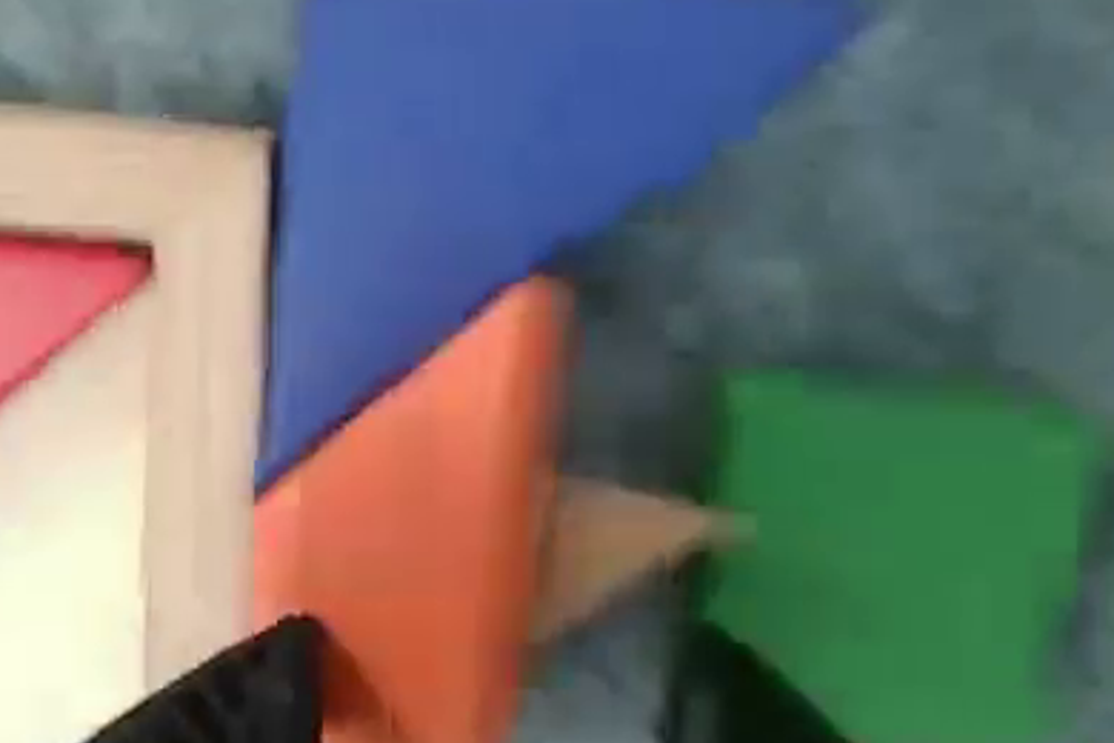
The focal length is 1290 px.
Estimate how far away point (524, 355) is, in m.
0.106
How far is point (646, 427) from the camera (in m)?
0.127
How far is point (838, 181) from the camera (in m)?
0.121
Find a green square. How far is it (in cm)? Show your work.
Location: (901, 575)
Endpoints: (725, 551), (1071, 595)
Apparent size = √((1071 - 725)² + (595 - 551)²) = 349 px
Physical size ≈ 3.3 cm
Distance = focal length · physical size / apparent size = 1290 · 3.3 / 349 = 12.2 cm
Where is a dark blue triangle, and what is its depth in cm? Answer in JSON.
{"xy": [489, 104], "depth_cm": 11.0}
